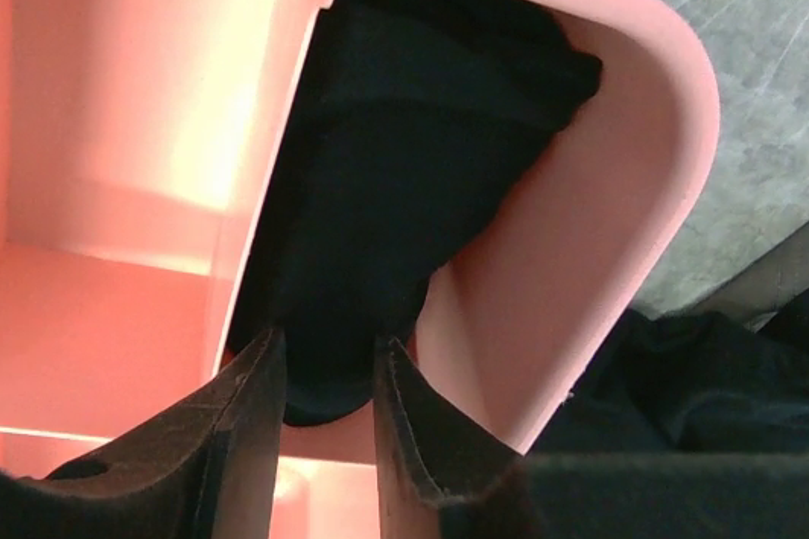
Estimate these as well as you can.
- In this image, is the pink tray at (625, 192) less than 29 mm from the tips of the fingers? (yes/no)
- no
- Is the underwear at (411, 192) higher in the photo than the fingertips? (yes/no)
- yes
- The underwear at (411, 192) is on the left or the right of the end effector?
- right
